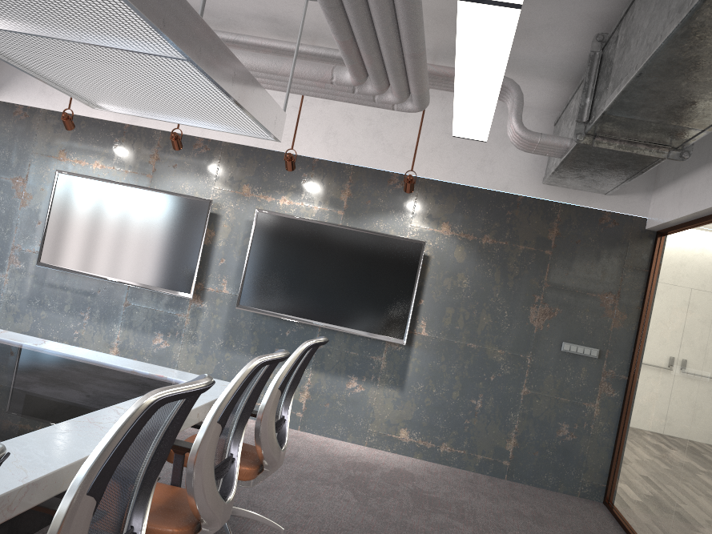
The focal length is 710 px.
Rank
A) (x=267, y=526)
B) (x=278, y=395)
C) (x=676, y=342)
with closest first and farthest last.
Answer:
(x=278, y=395) < (x=267, y=526) < (x=676, y=342)

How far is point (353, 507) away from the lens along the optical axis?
4731mm

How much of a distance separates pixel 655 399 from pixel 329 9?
12.7ft

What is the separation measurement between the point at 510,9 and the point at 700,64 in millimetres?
1192

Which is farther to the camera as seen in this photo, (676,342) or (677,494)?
(676,342)

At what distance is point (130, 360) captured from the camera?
4235 millimetres

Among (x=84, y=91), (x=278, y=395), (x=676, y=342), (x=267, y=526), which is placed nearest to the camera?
(x=278, y=395)

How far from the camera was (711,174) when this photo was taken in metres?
4.87

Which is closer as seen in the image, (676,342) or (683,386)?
(683,386)

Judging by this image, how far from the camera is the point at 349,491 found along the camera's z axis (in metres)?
5.08

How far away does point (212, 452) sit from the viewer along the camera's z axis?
2.60 meters

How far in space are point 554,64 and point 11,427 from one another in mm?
4388

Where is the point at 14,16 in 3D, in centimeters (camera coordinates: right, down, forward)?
(-147, -108, 304)

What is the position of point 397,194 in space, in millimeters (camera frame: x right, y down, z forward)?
(387, -677, 6599)

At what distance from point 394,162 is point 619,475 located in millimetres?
3361

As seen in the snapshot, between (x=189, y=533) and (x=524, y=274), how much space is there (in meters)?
4.41

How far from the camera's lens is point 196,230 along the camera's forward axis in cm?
670

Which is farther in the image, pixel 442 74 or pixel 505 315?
pixel 505 315

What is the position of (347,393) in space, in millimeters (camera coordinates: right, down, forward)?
(-82, 1173, 6584)

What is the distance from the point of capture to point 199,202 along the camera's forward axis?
6707 mm

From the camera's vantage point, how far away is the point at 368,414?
655cm

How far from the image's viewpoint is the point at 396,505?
498 centimetres

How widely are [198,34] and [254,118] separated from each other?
3.36 ft
